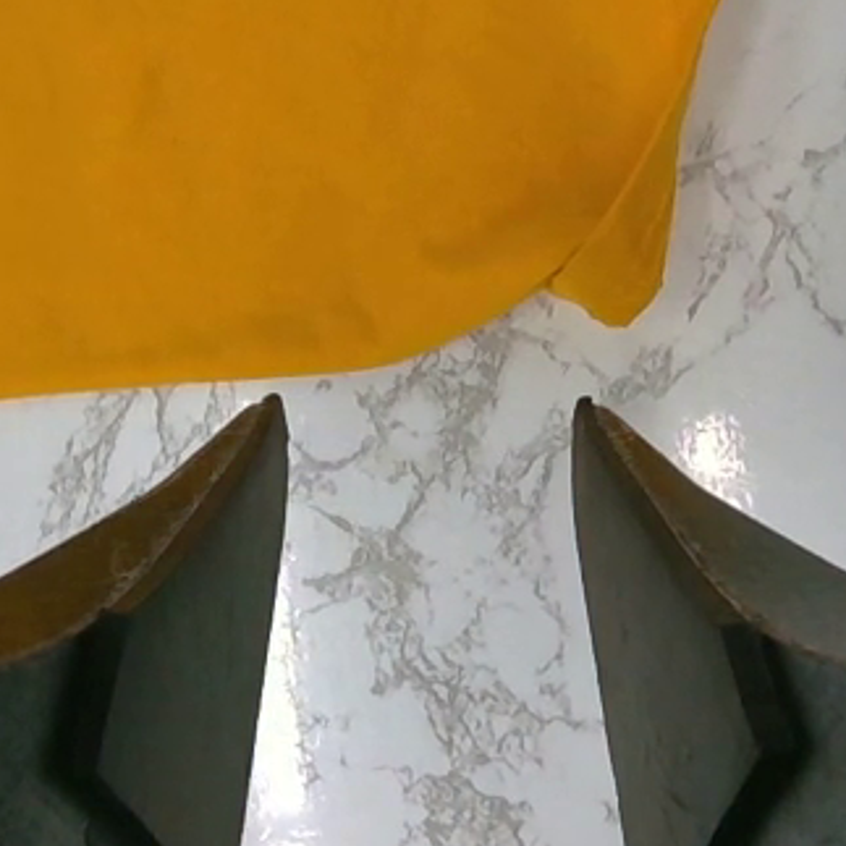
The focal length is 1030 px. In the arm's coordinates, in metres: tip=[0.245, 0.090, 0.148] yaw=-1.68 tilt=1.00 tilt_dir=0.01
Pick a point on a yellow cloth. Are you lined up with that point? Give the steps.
Yellow cloth: pixel (106, 19)
Going straight down, the gripper lands at: (521, 421)
Error right in the image ≈ -0.124 m
Error up in the image ≈ 0.121 m
Image right, in the arm's axes = (cos(yaw), sin(yaw)) = (cos(-1.68), sin(-1.68)) = (-0.109, -0.994)
Image up, in the arm's axes = (-sin(yaw), cos(yaw)) = (0.994, -0.109)
Move = error right * image right + error up * image up = -0.124 * (-0.109, -0.994) + 0.121 * (0.994, -0.109) = (0.134, 0.110) m
New position = tip + move = (0.245, 0.090) + (0.134, 0.110) = (0.379, 0.200) m
Length of the move = sqrt(0.134^2 + 0.110^2) = 0.173 m
Lined up (within 0.02 m)? 0.173 >= 0.02, so no
